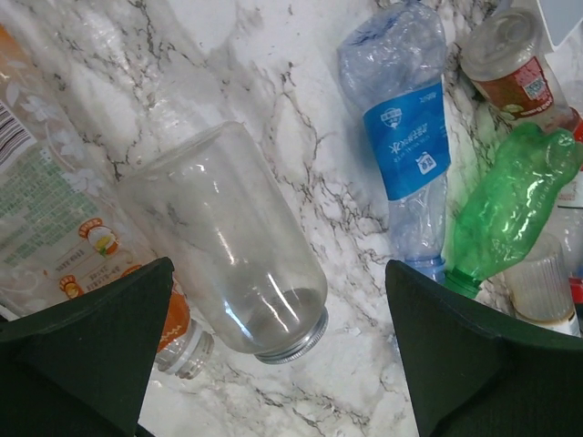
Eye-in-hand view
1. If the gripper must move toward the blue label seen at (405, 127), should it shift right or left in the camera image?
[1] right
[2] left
1
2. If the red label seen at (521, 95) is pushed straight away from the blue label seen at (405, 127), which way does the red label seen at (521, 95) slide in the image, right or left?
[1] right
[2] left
1
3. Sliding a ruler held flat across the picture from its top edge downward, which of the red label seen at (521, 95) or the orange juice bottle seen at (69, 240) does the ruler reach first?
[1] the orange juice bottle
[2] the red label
2
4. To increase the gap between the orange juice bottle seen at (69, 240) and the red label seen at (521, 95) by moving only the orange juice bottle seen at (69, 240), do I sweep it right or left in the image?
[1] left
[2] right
1
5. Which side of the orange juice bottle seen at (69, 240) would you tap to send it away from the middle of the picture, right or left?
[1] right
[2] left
1
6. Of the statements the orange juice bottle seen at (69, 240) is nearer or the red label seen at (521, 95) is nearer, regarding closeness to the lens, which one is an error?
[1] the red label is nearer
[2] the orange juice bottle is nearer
1
